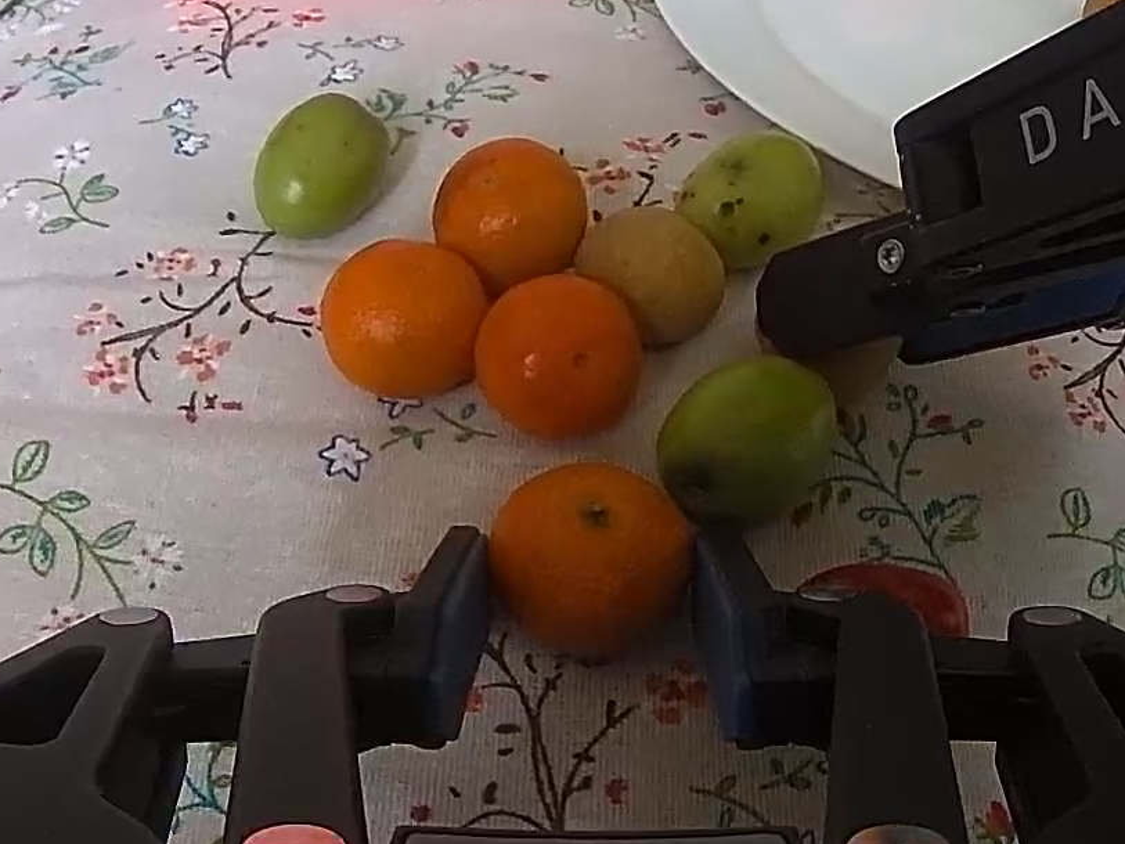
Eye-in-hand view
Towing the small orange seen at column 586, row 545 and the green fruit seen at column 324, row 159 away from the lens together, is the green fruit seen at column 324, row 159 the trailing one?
No.
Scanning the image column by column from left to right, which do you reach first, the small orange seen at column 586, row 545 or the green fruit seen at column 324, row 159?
The green fruit.
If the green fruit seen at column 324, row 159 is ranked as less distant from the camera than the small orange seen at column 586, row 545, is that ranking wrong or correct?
Wrong.
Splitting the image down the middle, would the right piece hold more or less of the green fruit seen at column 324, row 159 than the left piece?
Less.
